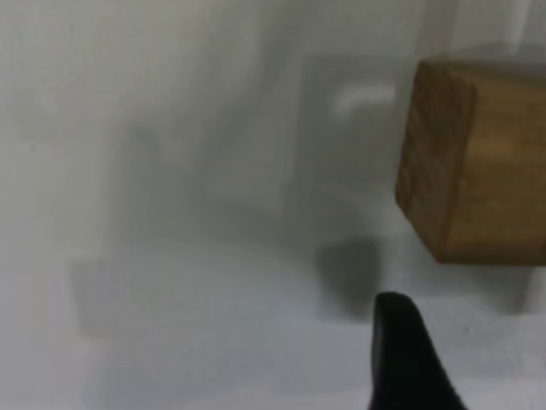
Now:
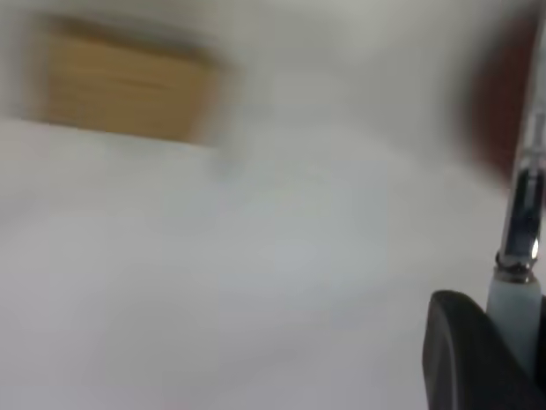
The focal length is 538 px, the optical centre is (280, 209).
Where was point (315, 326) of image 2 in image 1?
out of view
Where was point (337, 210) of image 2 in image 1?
out of view
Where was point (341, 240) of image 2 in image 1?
out of view
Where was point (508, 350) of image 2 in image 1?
on the gripper
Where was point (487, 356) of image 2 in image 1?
on the gripper
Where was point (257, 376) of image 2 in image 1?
out of view
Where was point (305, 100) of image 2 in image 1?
out of view
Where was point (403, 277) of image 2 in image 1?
out of view
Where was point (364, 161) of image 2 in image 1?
out of view
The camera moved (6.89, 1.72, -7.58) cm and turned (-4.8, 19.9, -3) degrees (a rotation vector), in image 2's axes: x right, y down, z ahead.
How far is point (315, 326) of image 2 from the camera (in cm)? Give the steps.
Match in image 1: out of view, so can't triangulate
Depth by eye ≈ 30.6 cm
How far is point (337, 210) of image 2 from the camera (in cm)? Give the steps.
Match in image 1: out of view, so can't triangulate
Depth by eye ≈ 27.1 cm
